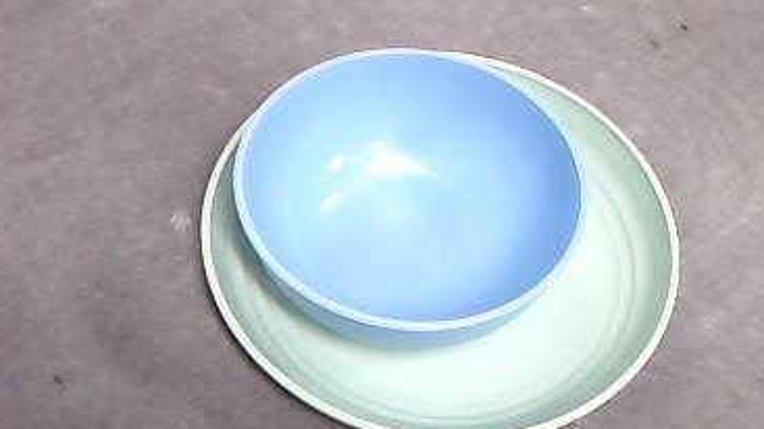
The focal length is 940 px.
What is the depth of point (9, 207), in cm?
39.9
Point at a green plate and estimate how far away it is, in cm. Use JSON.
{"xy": [525, 380], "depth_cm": 39.4}
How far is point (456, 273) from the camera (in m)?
0.41
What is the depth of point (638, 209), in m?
0.44
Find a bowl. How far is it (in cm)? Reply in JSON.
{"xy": [411, 192], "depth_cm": 42.4}
